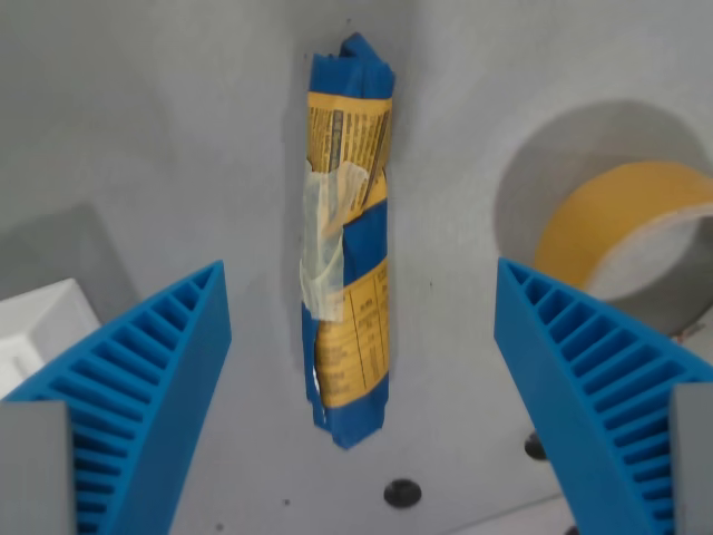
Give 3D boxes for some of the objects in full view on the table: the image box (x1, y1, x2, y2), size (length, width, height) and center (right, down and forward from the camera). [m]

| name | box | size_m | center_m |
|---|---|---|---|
| blue and yellow wrapper | [302, 35, 394, 448] | [0.151, 0.033, 0.037] | [-0.004, -0.005, 0.255] |

